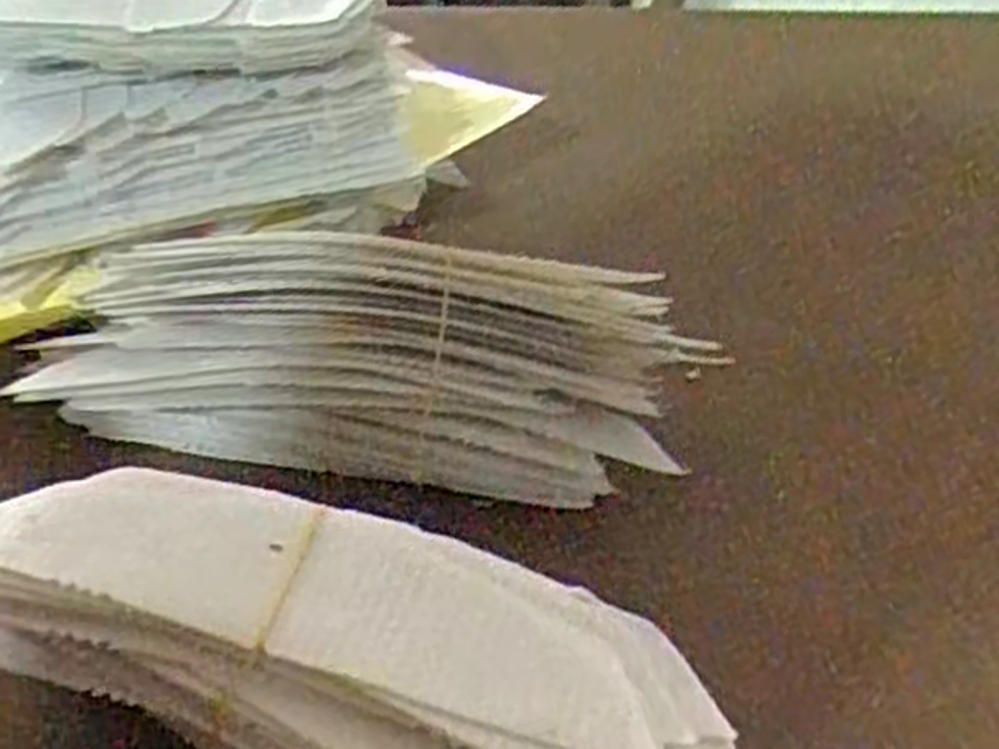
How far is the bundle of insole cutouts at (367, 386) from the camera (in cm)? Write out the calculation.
Opposite edges: (19, 377), (685, 474)
Physical size ≈ 24.6 cm
Apparent size = √((685 − 19)² + (474 − 377)²) = 673 px
Focal length ≈ 1150 px
Distance from the camera = focal length × physical size ÷ apparent size = 1150 × 24.6 ÷ 673 = 42.0 cm
